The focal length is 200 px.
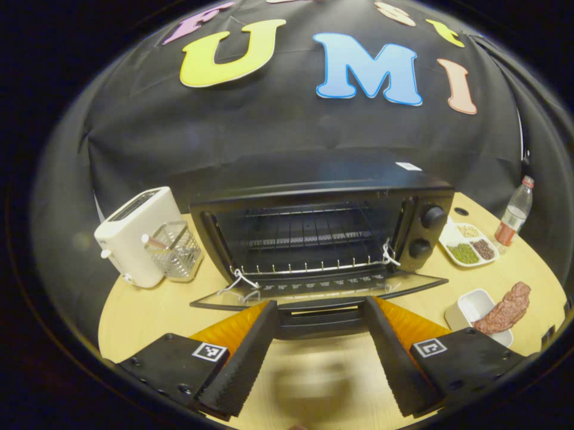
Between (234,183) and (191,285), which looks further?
(191,285)

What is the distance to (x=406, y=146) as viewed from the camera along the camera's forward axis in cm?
47.5

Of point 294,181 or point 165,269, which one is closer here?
point 294,181

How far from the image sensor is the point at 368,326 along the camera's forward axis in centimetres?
11.4

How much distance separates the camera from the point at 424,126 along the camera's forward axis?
0.43 m

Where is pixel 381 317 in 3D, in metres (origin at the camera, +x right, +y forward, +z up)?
(0.059, 0.098, -0.078)

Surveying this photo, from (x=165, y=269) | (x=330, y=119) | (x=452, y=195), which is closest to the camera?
(x=452, y=195)

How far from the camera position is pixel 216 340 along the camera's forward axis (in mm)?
81

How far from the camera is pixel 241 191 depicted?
217mm

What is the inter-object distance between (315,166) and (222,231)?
174mm

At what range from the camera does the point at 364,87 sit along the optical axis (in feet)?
1.28

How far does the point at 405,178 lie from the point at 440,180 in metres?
0.06

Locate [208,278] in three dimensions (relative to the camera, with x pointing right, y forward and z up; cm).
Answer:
(-16.9, 36.0, -14.9)

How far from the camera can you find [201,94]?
1.312ft

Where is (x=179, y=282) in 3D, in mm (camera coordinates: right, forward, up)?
(-247, 355, -165)

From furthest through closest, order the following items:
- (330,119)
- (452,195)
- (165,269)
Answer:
(330,119), (165,269), (452,195)

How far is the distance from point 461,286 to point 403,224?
0.21m

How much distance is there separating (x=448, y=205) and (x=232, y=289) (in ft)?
1.27

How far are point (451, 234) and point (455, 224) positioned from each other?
5.6 centimetres

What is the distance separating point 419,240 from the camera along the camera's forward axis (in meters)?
0.23

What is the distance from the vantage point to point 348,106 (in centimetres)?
42.9

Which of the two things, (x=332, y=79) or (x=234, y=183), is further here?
(x=332, y=79)

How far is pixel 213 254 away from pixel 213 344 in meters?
0.20
